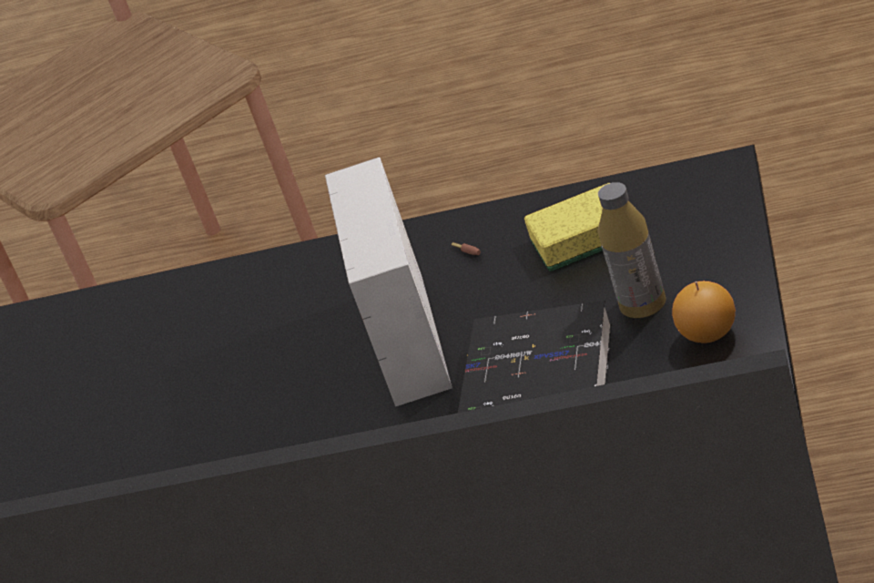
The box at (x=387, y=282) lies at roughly 214 cm from the camera.
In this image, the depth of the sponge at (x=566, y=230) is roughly 234 cm.
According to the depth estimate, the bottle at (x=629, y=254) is 219 cm from the camera.
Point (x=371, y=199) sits 225 cm from the camera.
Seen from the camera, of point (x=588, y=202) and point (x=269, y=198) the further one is point (x=269, y=198).
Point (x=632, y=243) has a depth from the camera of 218 cm.
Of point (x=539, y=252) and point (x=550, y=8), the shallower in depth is point (x=539, y=252).
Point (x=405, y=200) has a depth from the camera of 373 cm.
